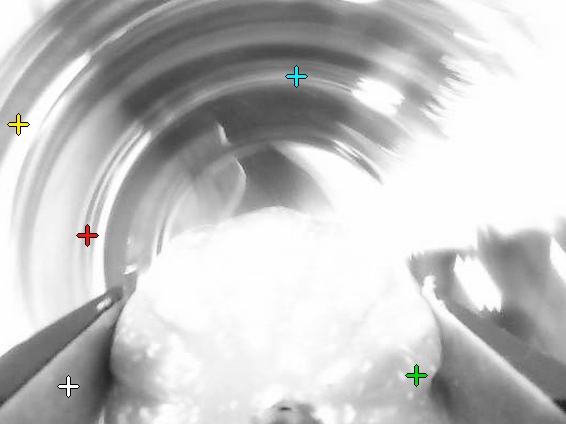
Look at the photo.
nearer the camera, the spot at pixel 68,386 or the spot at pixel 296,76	the spot at pixel 68,386
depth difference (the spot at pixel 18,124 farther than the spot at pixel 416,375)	9.8 centimeters
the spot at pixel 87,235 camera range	23.9 centimeters
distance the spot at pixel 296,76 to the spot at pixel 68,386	19.4 centimeters
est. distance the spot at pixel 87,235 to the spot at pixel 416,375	18.4 centimeters
